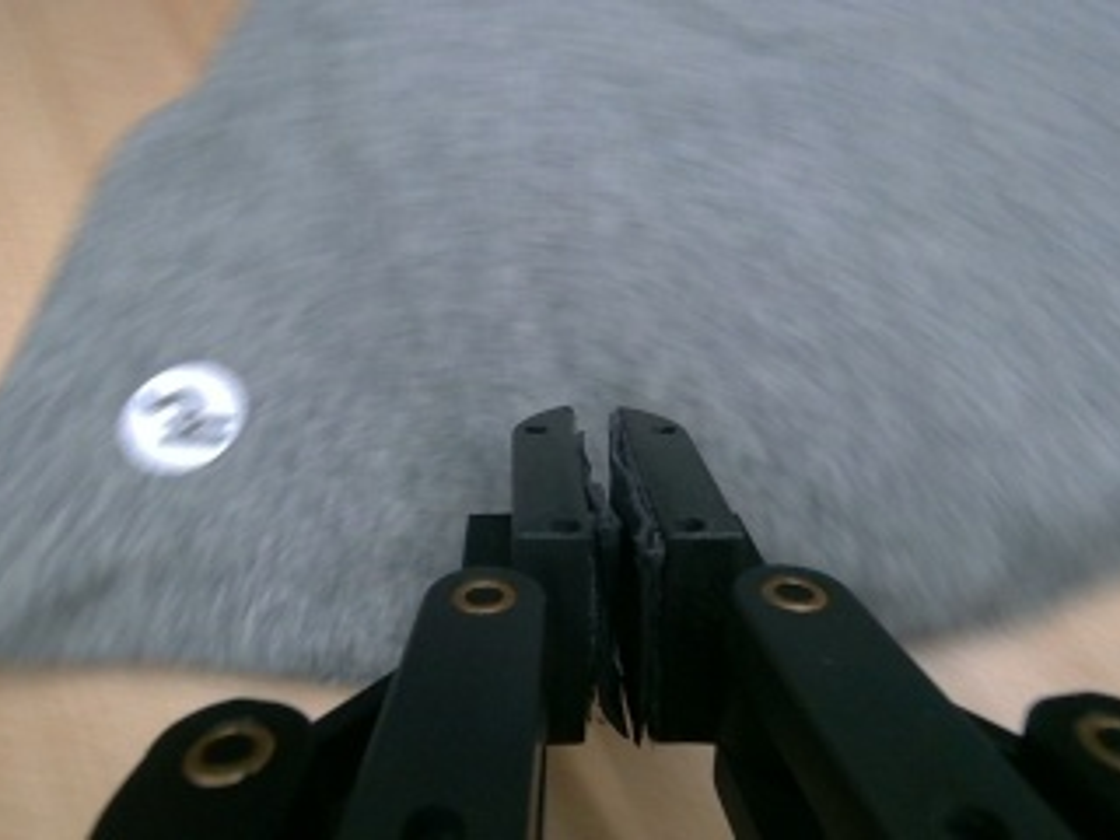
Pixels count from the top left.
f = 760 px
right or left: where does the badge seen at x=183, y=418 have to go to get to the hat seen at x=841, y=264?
right

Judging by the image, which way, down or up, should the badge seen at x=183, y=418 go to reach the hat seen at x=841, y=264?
up

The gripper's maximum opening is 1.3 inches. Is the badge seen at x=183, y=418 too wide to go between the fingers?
no

